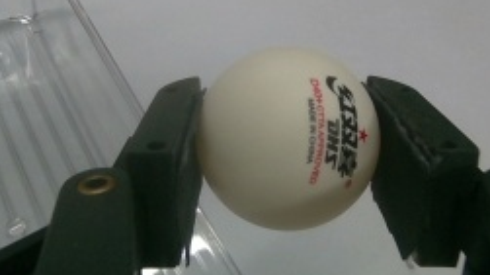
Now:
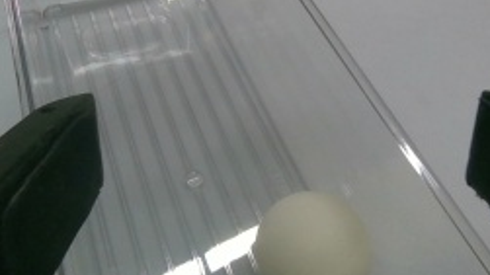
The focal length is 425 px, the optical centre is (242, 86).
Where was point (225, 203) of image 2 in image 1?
hidden
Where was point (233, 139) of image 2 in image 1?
[60, 177]
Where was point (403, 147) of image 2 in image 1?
hidden
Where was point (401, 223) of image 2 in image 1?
[224, 238]
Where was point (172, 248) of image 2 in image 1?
out of view
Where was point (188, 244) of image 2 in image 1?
out of view
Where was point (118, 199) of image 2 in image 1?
out of view
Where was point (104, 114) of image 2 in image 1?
out of view
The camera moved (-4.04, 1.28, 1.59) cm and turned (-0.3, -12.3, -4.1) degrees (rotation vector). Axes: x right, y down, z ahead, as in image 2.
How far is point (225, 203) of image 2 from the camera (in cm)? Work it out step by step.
Same point in image 1: hidden, so can't triangulate
Depth ≈ 18.2 cm
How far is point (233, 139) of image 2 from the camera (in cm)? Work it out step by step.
Same point in image 1: (60, 177)
Lens distortion: small
With the camera's turn undone = (60, 177) rotated by (0.3, 12.3, 4.1) degrees = (155, 160)
Parallax in x = 155 − 233 = -78 px
Pixels from centre = 155 − 242 = -87 px
Depth = (focal length × move right − pixels from centre × move ahead) / parallax = (425 × (-4.04) − (-87) × 1.59) / (-78) = (-1717 − (-138.33)) / (-78) = -1578.67 / (-78) = 20.2 cm
